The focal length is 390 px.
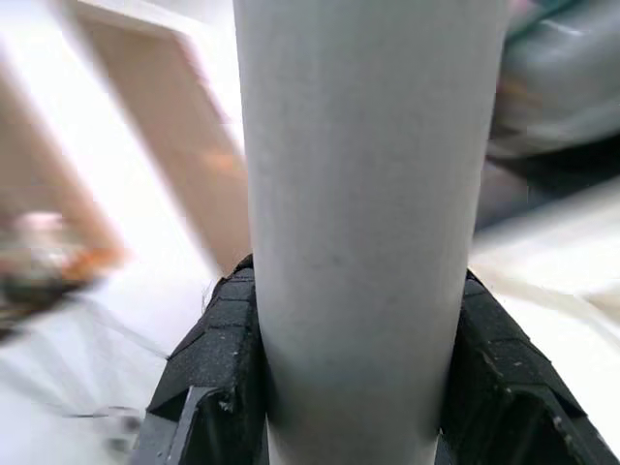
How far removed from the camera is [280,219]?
0.184 feet

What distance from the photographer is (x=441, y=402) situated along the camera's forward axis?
0.070 m

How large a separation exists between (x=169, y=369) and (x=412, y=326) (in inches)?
1.49

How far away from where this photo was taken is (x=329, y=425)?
6.6cm

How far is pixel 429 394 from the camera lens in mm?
66

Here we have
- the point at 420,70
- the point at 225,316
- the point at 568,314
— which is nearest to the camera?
the point at 420,70

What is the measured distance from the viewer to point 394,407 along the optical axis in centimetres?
6.4

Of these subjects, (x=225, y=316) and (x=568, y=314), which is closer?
(x=225, y=316)

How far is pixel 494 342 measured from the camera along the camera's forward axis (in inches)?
2.51

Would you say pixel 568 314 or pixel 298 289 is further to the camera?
pixel 568 314

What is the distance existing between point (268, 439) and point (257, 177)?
0.172 ft

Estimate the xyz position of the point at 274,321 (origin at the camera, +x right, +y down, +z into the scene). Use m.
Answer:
(-0.006, 0.015, 0.063)

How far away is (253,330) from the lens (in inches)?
2.65

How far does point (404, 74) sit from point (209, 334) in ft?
0.161

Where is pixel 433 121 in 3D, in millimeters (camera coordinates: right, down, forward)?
(16, -14, 51)

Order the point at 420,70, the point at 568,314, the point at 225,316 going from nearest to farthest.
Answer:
the point at 420,70 → the point at 225,316 → the point at 568,314

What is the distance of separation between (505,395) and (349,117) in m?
0.045

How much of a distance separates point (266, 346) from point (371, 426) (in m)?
0.022

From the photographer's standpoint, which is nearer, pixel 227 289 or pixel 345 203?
pixel 345 203

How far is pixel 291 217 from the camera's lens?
5.5cm

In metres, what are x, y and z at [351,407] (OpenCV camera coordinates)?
(0.007, 0.029, 0.063)

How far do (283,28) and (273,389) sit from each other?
0.057 m

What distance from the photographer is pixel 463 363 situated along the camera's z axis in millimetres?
66
